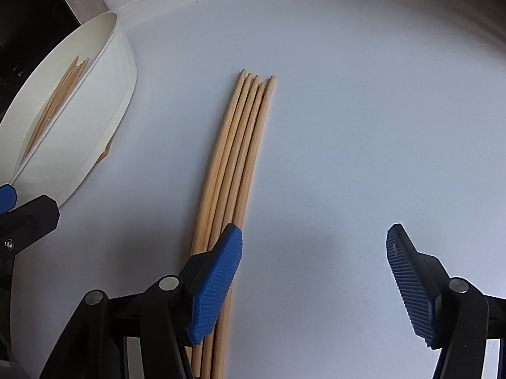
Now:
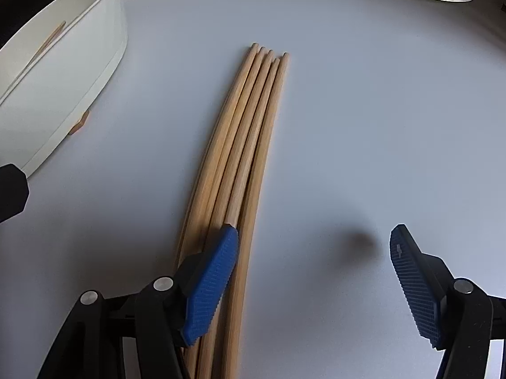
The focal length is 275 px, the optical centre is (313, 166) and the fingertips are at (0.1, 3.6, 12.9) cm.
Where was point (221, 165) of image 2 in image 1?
[218, 182]
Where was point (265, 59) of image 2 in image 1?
[252, 83]
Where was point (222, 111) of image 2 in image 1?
[217, 137]
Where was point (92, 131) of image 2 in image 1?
[115, 158]
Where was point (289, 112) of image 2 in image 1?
[273, 132]
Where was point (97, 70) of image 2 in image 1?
[114, 105]
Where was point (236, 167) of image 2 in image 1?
[229, 184]
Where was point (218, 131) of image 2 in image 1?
[215, 153]
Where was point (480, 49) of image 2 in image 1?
[463, 44]
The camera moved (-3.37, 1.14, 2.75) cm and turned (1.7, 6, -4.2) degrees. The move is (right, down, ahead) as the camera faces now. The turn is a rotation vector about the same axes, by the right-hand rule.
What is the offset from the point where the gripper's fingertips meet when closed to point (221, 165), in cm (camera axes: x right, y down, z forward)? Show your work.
Match in image 1: (218, 182)
Lens distortion: small
With the camera's turn undone = (218, 182) rotated by (-1.7, -6, 4.2) degrees = (183, 183)
Shift in x = 183 - 221 = -38 px
Pixels from centre = 183 - 313 = -130 px
Depth = (focal length · move right - pixels from centre · move ahead) / shift = (275 · (-3.37) - (-130) · 2.75) / (-38) = (-926.75 - (-357.5)) / (-38) = -569.25 / (-38) = 15.0 cm
Right of the camera ≈ -5.3 cm
Down from the camera ≈ -0.1 cm
Offset = (right, down, depth) - fingertips = (-5.3, -0.1, 15.0) - (0.1, 3.6, 12.9) = (-5.4, -3.7, 2.1) cm
Would the fingertips close on that exact spot? no
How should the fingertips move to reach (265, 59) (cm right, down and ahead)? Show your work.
Match in image 1: (252, 83)
Lens distortion: small
With the camera's turn undone = (252, 83) rotated by (-1.7, -6, 4.2) degrees = (228, 84)
Shift in x = 228 - 265 = -37 px
Pixels from centre = 228 - 313 = -85 px
Depth = (focal length · move right - pixels from centre · move ahead) / shift = (275 · (-3.37) - (-85) · 2.75) / (-37) = (-926.75 - (-233.75)) / (-37) = -693 / (-37) = 18.7 cm
Right of the camera ≈ -3.5 cm
Down from the camera ≈ -7.8 cm
Offset = (right, down, depth) - fingertips = (-3.5, -7.8, 18.7) - (0.1, 3.6, 12.9) = (-3.6, -11.4, 5.8) cm
Would the fingertips close on that exact spot? no
